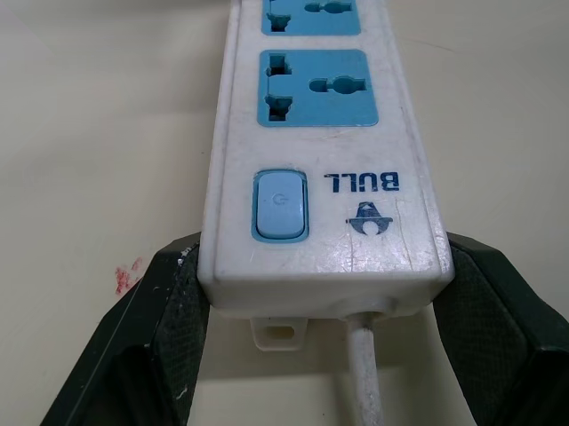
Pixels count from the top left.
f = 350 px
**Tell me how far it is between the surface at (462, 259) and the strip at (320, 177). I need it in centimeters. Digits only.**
3.7

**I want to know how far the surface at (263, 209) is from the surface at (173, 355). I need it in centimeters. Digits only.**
3.6

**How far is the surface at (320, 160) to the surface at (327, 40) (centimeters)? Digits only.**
5.0

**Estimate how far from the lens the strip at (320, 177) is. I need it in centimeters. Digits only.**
8.7

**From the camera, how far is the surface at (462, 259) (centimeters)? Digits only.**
7.5

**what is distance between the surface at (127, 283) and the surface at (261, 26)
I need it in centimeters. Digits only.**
9.7

